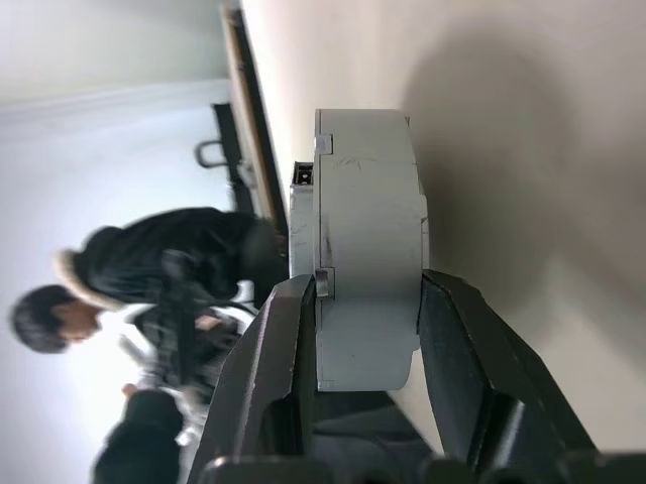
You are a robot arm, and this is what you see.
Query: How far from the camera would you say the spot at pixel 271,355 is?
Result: Maybe 6.6 centimeters.
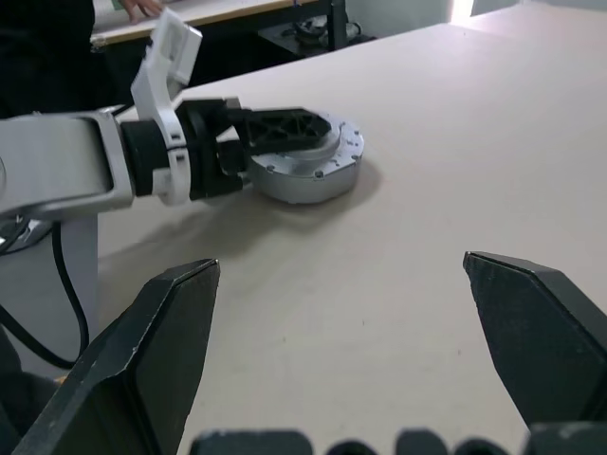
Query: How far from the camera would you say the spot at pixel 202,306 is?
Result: Maybe 8.8 centimeters.
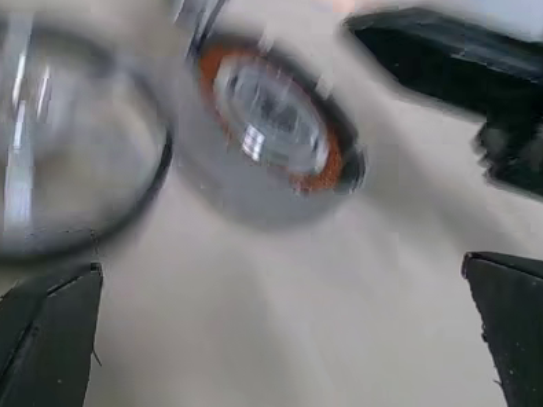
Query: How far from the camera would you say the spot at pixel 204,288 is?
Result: Maybe 16.9 centimeters.
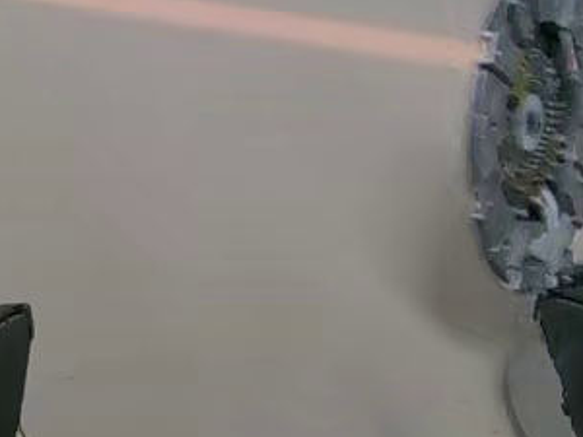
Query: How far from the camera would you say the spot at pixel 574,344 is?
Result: Maybe 10.0 centimeters.
